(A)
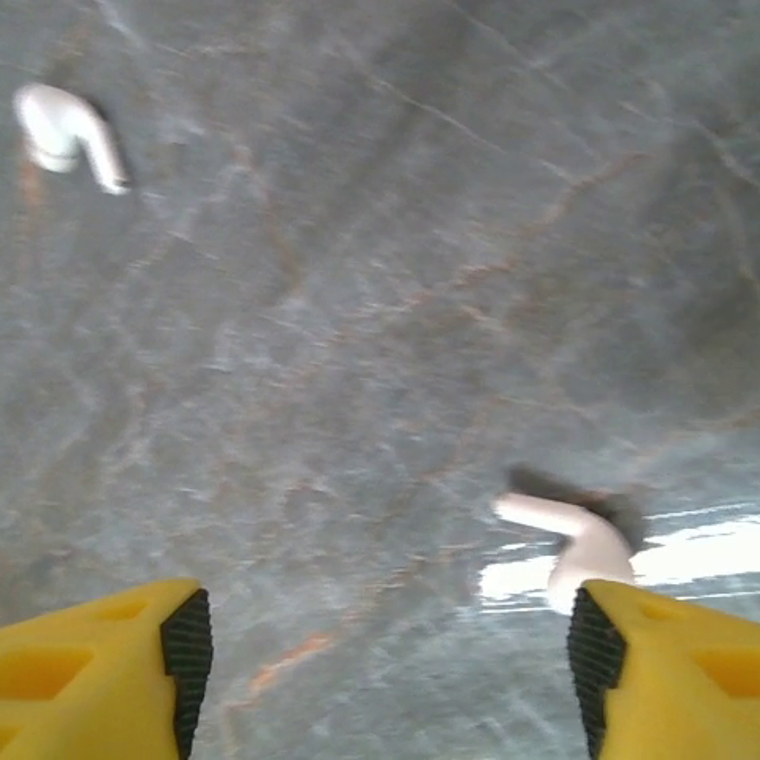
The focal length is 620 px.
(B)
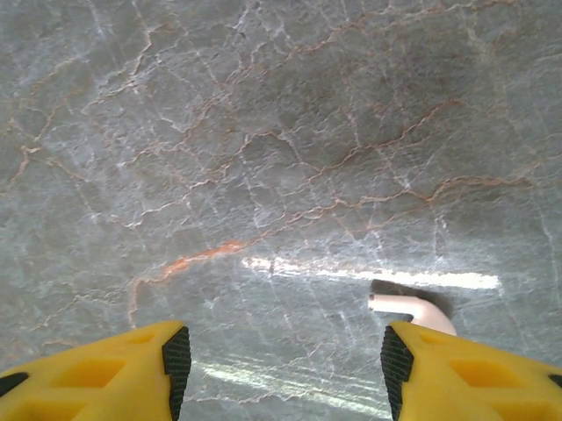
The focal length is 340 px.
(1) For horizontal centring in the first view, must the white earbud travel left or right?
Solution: right
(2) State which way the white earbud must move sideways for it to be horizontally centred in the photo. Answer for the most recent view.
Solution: left
